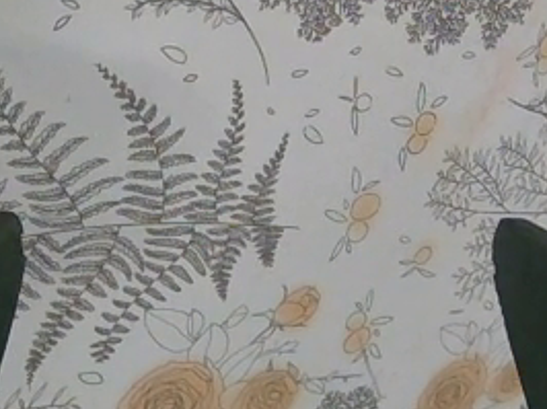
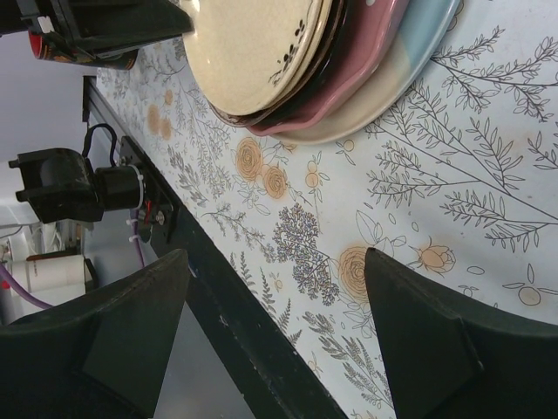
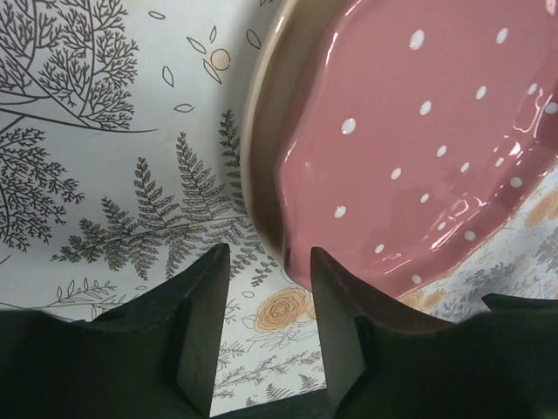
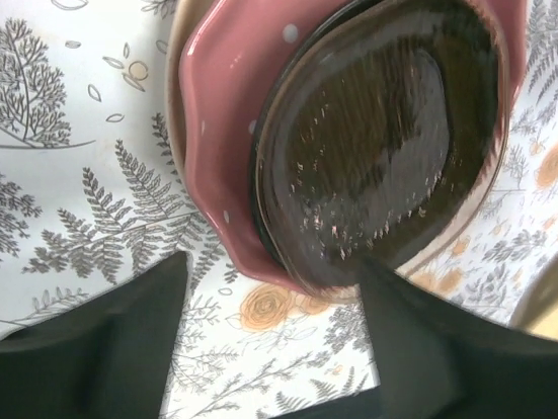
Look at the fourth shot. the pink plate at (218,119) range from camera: 6 in
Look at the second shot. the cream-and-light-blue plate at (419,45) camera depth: 7 in
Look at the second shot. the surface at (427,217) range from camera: 8 in
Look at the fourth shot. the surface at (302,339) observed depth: 11 in
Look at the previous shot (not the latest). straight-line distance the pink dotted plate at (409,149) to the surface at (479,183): 3 in
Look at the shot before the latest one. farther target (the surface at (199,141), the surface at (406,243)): the surface at (406,243)
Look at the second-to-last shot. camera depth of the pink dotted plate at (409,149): 6 in
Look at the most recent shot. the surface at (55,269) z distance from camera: 7 in
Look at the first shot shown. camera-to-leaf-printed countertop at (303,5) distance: 9 in
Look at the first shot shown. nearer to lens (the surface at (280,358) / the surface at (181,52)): the surface at (181,52)
